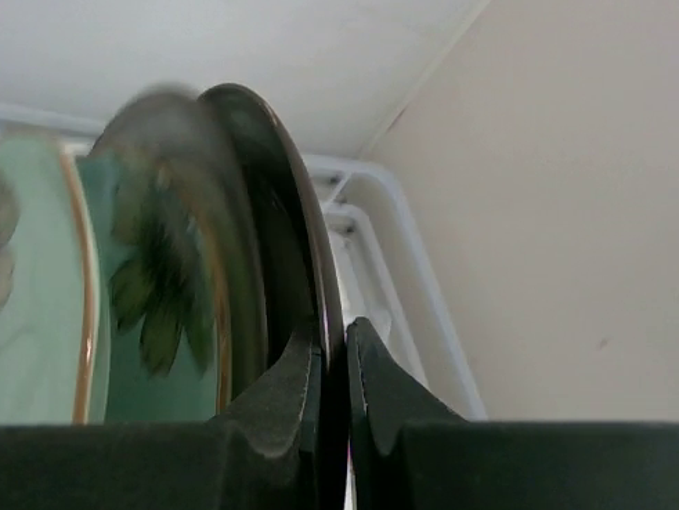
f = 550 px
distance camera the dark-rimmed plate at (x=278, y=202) That's 18 centimeters.
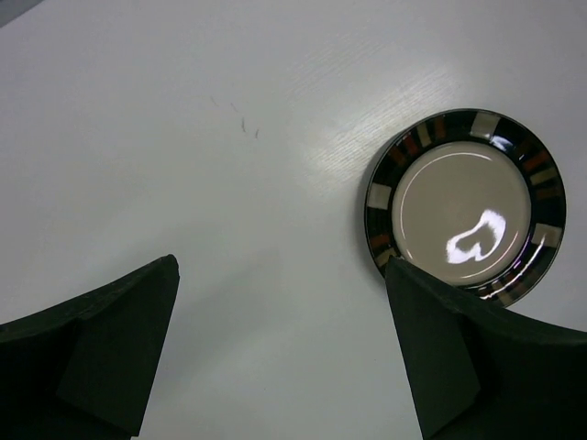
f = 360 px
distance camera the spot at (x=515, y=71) That's 40 centimeters.
